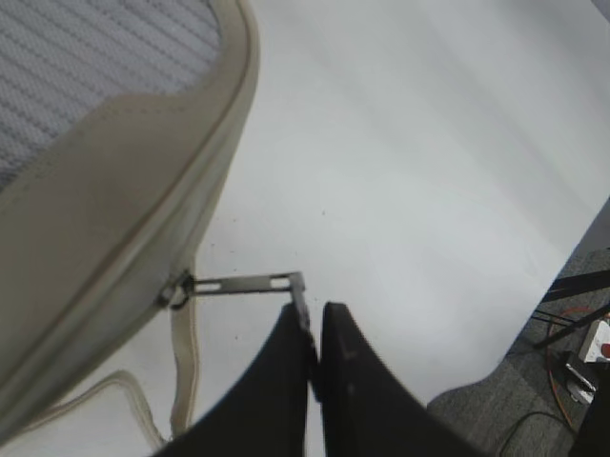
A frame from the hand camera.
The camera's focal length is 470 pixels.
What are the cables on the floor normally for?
Carrying power or data
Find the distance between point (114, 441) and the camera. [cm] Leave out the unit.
22.4
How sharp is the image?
The image is somewhat soft and slightly blurry.
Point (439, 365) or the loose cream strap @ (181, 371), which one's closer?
loose cream strap @ (181, 371)
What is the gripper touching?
It appears to be gripping the end of a thin metal tab attached to a beige item.
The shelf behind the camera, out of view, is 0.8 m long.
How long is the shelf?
The shelf is 0.8 m long.
